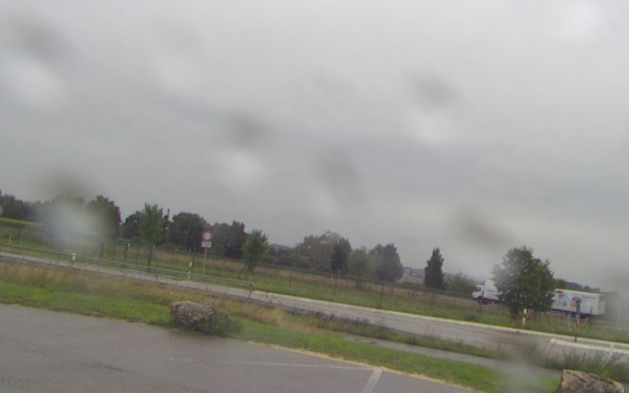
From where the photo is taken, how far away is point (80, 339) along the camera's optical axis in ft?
33.9

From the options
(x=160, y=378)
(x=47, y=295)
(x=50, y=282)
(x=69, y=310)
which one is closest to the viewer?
(x=160, y=378)

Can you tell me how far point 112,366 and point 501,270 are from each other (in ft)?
126

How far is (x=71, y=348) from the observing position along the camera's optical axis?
942 centimetres

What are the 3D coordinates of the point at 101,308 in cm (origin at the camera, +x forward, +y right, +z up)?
(1404, -410, -209)

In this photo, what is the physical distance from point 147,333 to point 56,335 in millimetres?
1546

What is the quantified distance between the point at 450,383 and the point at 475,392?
2.52 feet

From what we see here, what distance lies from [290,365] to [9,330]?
3.95 metres

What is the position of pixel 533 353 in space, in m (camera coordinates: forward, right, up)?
(22.64, 7.12, -4.91)

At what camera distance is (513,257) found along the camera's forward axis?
44.1 metres

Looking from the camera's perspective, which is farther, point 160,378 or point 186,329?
point 186,329

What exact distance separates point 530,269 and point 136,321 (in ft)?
117

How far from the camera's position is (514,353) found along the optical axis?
75.9 ft

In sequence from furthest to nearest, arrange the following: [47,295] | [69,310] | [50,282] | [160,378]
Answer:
[50,282]
[47,295]
[69,310]
[160,378]

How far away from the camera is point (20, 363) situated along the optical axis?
8137 millimetres

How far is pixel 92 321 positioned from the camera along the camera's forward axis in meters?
12.3

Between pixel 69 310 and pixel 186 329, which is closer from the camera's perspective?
pixel 186 329

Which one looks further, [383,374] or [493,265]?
[493,265]

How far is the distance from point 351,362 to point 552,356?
46.6 feet

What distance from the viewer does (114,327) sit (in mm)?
11739

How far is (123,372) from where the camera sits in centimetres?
813

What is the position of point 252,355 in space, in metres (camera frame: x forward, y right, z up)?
(10.53, -0.90, -2.26)

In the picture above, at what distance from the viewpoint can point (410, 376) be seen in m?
10.2
